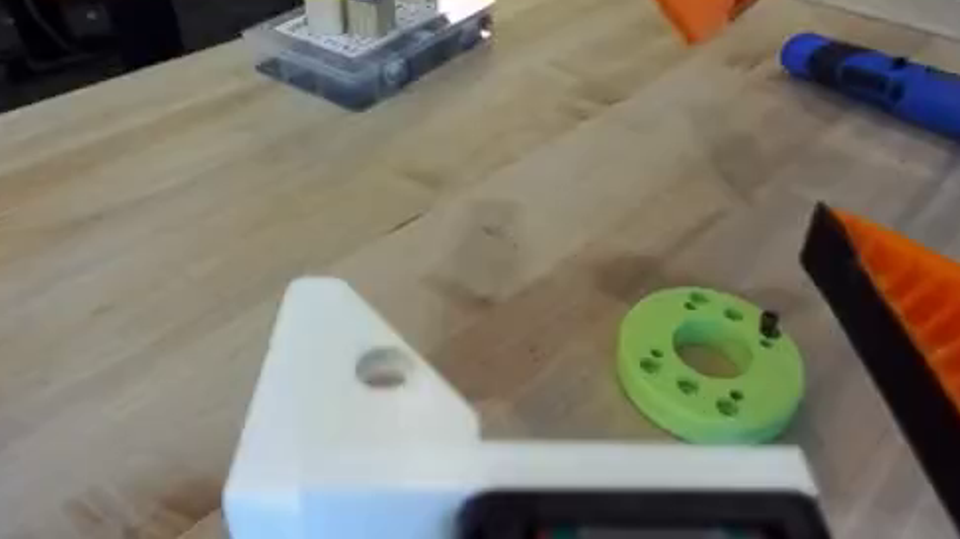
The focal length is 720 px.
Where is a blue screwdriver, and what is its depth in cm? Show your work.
Location: (927, 95)
Opposite edges: (913, 125), (931, 66)
Size in pixels = √((931 − 913)² + (125 − 66)²) = 62 px
Actual size ≈ 4.6 cm
Depth = focal length × actual size ÷ size in pixels = 720 × 4.6 ÷ 62 = 53.4 cm
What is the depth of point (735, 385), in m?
0.329
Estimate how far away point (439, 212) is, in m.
0.460
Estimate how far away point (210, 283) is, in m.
0.405
